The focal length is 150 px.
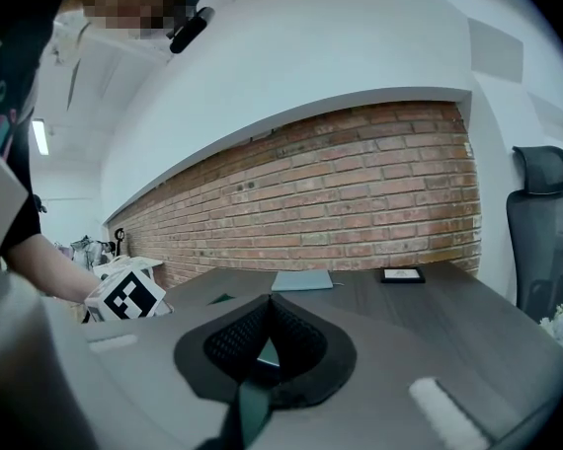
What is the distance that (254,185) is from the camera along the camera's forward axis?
700mm

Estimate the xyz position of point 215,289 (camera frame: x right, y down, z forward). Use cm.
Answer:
(-27.5, 27.7, 56.9)

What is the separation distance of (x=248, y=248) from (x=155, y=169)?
923mm

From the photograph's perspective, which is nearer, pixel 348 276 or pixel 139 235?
pixel 348 276

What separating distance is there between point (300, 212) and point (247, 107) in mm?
513

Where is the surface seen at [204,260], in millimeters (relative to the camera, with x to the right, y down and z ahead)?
(-498, 233, 890)

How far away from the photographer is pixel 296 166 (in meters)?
0.617

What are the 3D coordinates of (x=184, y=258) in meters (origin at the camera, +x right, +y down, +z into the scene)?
(-0.732, 0.256, 0.981)

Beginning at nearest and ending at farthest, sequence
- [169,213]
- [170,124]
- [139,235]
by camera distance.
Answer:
[170,124] → [169,213] → [139,235]

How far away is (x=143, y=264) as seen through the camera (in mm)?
996

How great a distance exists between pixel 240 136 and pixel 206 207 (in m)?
0.463

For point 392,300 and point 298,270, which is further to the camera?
point 298,270

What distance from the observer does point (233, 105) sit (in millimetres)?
542

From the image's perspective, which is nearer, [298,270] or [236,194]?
[298,270]

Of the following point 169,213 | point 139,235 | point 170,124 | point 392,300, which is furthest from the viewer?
point 139,235

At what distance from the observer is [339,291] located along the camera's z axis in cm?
45.3

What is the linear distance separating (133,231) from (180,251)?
121.2cm

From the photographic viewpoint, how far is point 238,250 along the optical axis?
0.778m

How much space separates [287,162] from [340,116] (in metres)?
0.299

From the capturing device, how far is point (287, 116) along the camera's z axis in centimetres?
51.1

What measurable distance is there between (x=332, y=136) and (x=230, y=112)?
0.461 m

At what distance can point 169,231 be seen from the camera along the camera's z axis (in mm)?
1030

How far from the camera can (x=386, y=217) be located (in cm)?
51.5
